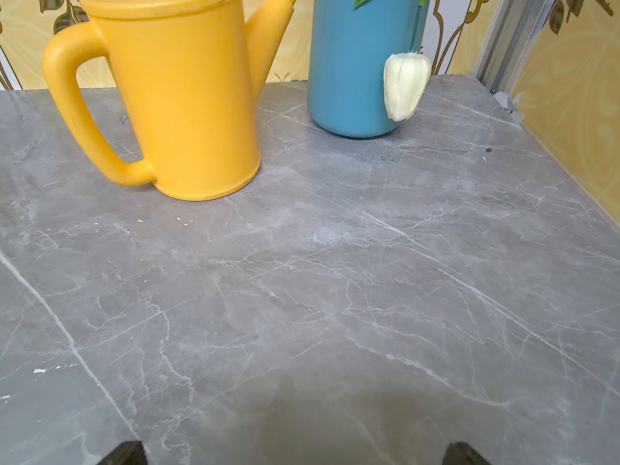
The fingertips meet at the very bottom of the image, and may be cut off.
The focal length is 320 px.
Prompt: Need to know: does aligning with the blue vase @ (355, 65) require a leftward move of the jaws?
A) No
B) Yes
Response: A)

Prompt: Please find the distance between the yellow plastic watering can @ (176, 90) and the gripper's fingertips.
A) 90.3 centimetres
B) 9.4 centimetres
C) 42.5 centimetres
D) 20.0 centimetres
Response: D)

Prompt: wrist cam: the blue vase @ (355, 65) above or below the jaws' center line, how far
A) down 11.4 centimetres
B) up 11.4 centimetres
Response: B)

